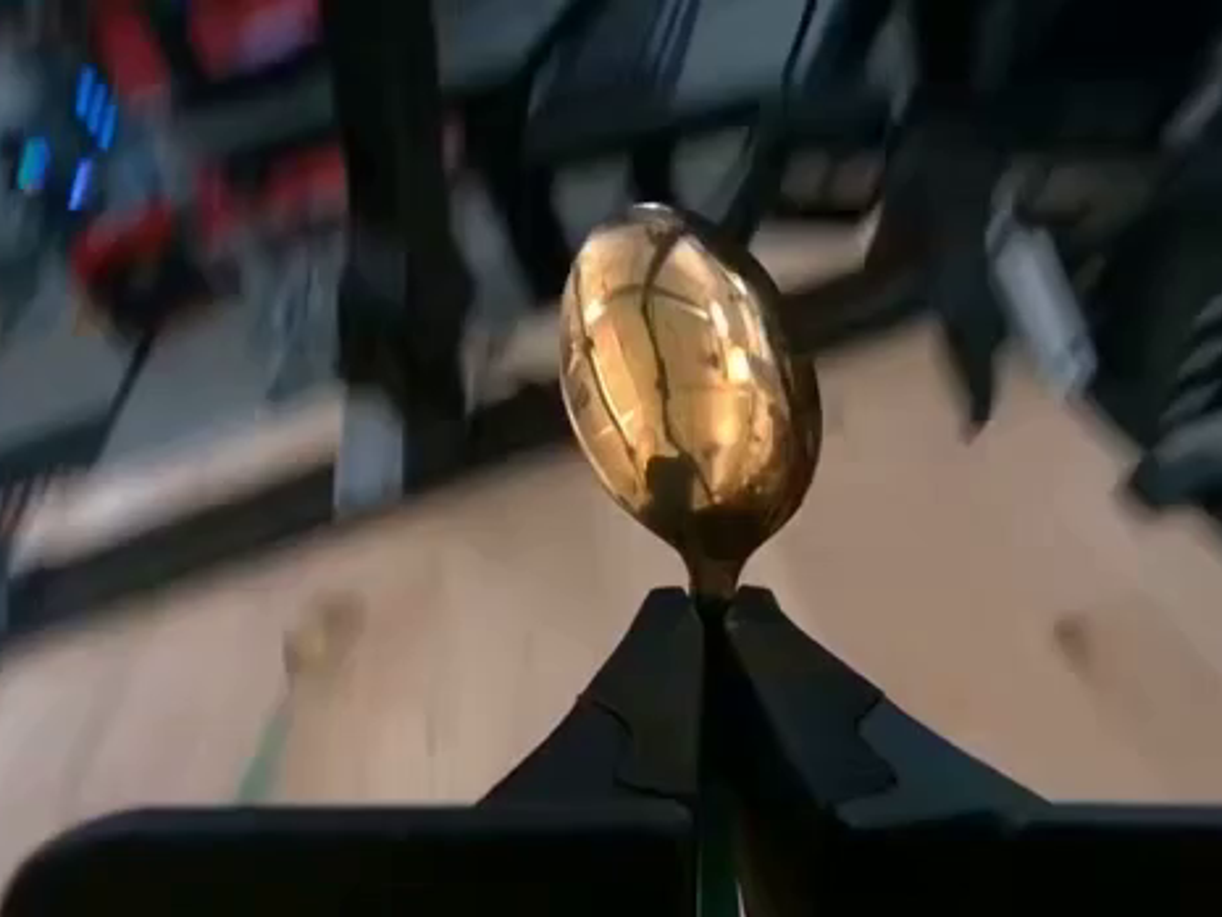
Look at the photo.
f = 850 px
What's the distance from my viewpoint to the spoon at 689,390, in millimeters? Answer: 99
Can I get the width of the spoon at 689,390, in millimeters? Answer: 28
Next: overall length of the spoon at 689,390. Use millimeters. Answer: 44
